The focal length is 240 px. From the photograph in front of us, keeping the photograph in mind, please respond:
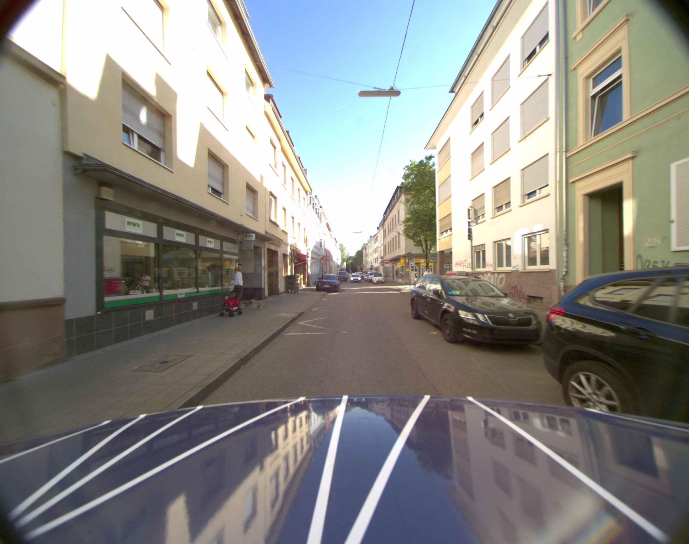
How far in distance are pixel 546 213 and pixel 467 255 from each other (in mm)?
6080

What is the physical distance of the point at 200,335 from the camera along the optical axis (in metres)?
6.20

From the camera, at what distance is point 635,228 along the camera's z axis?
582 cm

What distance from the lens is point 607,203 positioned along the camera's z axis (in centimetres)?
732

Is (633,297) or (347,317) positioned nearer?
(633,297)

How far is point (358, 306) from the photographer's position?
11.5 m

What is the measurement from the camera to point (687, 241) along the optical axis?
488 centimetres

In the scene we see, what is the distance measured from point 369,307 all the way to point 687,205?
29.2 ft

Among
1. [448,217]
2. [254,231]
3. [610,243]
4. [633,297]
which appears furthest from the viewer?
[448,217]

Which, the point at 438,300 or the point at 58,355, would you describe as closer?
the point at 58,355

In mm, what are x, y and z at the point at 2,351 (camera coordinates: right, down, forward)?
(-4633, 1035, 3264)

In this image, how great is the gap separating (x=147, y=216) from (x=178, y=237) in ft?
3.48

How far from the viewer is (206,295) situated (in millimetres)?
8005

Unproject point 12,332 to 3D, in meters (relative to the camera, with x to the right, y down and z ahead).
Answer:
(-4.63, 0.80, 3.36)

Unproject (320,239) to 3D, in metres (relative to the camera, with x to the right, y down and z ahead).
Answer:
(-3.78, -5.32, 36.77)

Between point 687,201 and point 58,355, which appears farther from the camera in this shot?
point 687,201

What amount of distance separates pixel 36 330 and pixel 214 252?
16.9 ft

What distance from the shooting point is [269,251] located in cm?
1463

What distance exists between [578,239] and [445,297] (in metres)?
5.11

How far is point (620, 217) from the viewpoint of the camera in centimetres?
733

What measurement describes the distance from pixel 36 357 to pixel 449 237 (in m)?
18.2

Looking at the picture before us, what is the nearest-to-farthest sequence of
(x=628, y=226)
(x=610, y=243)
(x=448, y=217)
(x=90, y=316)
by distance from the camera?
(x=90, y=316) → (x=628, y=226) → (x=610, y=243) → (x=448, y=217)

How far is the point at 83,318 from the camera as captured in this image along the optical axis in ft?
14.2
